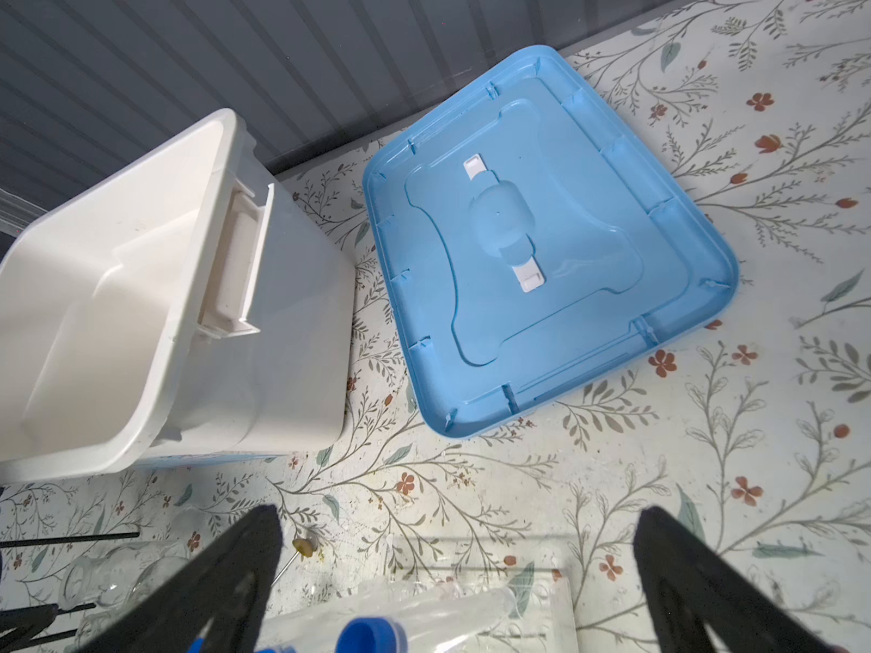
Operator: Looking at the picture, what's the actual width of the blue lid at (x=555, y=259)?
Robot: roughly 25.2 centimetres
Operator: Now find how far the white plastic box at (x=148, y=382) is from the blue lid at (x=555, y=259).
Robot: 27.2 centimetres
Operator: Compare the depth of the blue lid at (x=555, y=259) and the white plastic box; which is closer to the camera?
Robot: I'd say the white plastic box.
